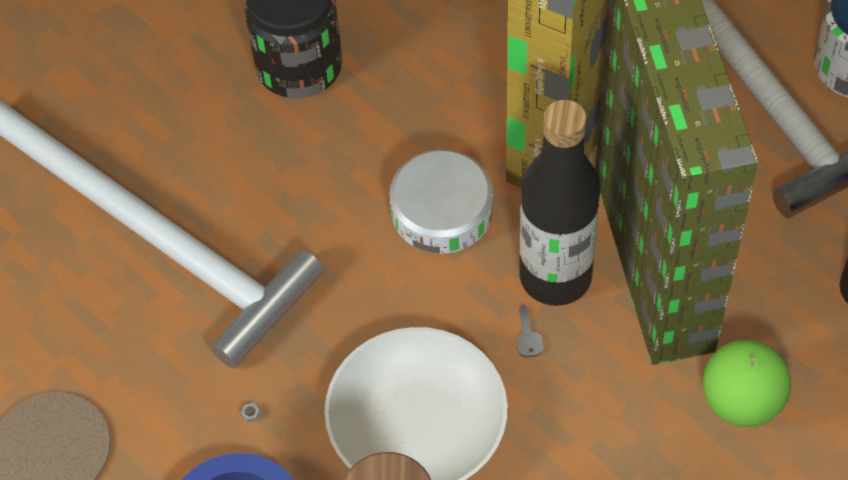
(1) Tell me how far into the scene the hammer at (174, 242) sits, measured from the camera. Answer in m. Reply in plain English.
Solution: Its depth is about 1.56 meters.
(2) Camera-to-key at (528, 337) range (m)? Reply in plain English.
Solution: Roughly 1.52 meters.
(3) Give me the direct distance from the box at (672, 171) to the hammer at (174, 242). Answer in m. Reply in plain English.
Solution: approx 0.46 meters
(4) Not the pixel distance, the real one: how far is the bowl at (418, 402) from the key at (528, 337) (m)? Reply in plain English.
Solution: Just about 0.10 meters.
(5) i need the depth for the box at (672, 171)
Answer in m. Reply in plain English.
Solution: The box at (672, 171) sits about 1.29 meters away.
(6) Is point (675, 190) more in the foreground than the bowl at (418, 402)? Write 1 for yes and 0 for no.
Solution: 1
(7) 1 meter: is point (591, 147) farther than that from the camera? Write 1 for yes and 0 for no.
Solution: 1
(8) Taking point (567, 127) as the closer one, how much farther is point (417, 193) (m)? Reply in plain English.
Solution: 0.21 meters, approximately.
